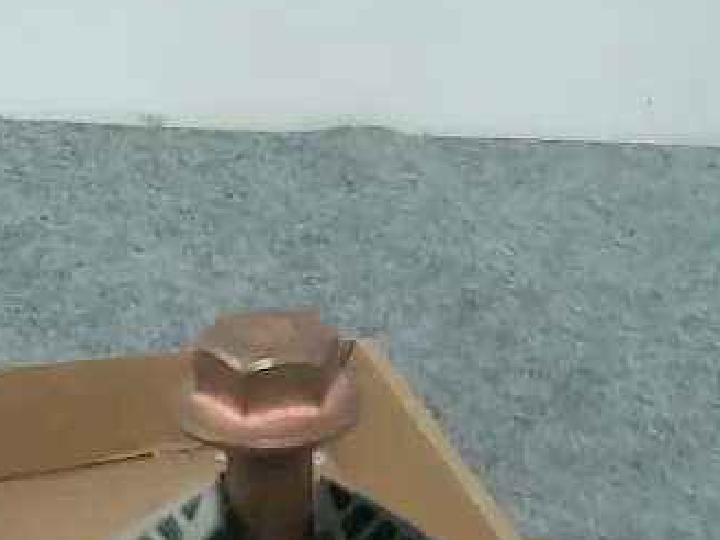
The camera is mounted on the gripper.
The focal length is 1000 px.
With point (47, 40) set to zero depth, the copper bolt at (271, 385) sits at -477 millimetres.
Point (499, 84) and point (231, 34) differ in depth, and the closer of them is point (231, 34).
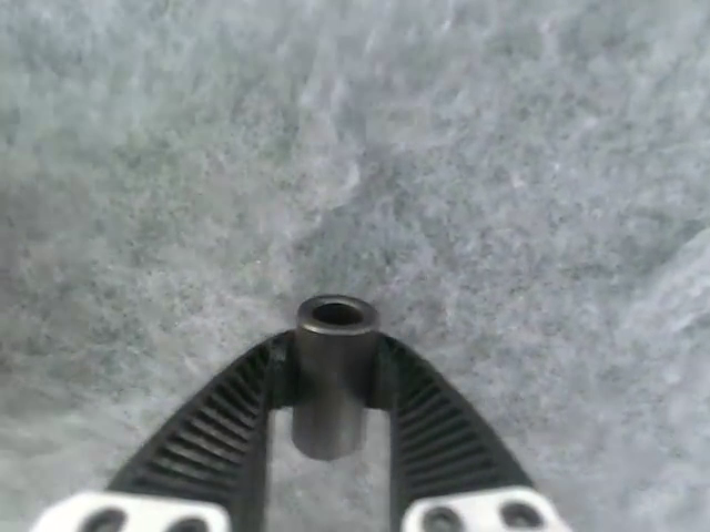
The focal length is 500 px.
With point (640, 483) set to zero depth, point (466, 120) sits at -21 millimetres.
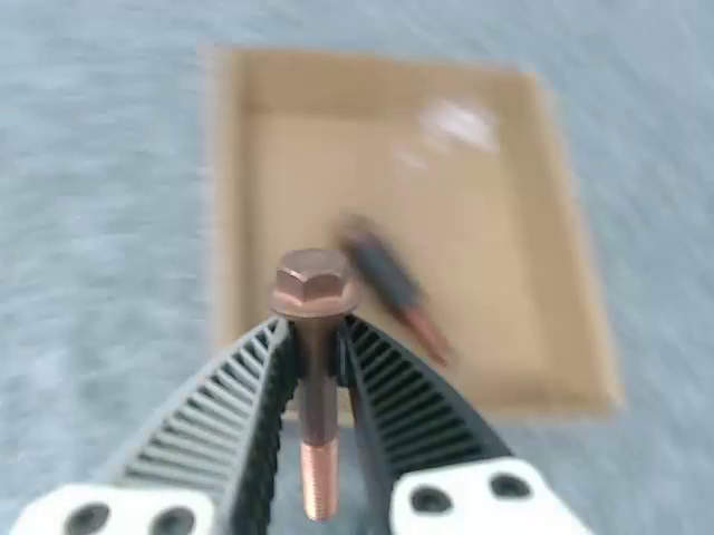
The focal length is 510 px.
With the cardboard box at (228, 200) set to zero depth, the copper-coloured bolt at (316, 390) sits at -107 millimetres.
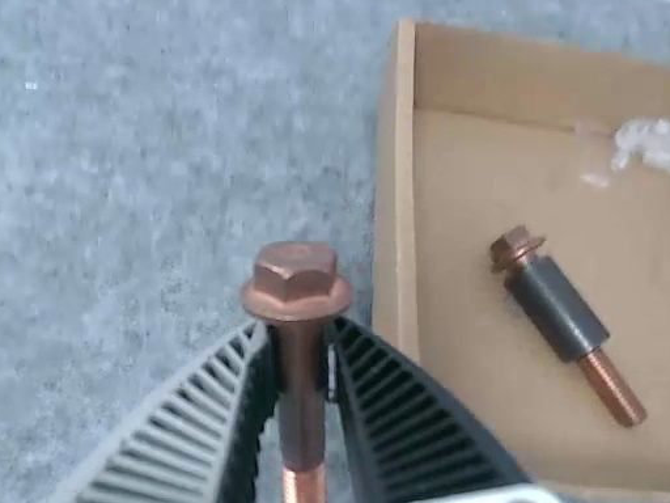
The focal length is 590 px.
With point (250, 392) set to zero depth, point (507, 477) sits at -21 millimetres.
